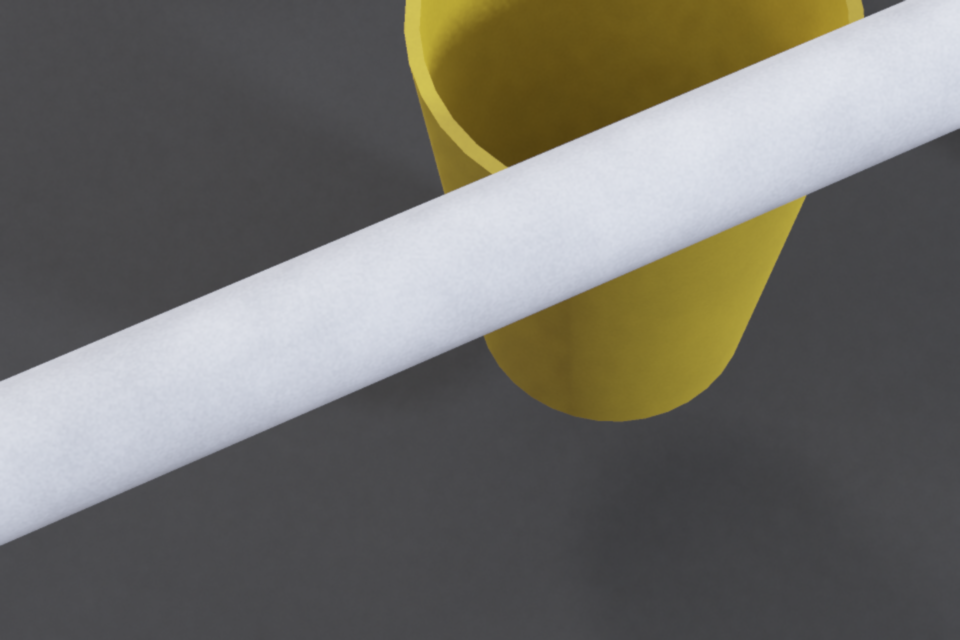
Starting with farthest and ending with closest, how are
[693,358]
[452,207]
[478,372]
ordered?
1. [478,372]
2. [693,358]
3. [452,207]

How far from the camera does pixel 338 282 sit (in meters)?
0.43

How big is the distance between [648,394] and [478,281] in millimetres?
137

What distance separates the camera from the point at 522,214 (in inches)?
17.12

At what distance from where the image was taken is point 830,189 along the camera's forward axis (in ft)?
2.16

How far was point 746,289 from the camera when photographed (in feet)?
1.73

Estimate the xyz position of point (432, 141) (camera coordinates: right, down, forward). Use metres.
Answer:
(-0.010, -0.036, 0.503)

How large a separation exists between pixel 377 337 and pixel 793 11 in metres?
0.14

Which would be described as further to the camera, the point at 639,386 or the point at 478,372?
the point at 478,372

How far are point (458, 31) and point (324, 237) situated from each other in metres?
0.14

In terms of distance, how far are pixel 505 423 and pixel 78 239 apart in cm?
12.3

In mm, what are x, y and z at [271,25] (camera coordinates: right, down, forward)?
(-57, -81, 684)

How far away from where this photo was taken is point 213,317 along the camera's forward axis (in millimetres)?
426

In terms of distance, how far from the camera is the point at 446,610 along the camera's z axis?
0.60 m

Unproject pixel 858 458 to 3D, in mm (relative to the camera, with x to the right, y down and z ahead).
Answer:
(94, 34, 621)

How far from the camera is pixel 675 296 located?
0.51 m

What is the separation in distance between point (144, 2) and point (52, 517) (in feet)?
0.95

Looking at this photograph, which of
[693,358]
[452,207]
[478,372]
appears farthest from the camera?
[478,372]

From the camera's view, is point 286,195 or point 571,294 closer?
point 571,294

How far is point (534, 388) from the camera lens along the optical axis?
573 mm

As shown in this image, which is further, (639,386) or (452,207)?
(639,386)

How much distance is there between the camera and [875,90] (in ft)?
1.47

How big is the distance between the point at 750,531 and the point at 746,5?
143 mm
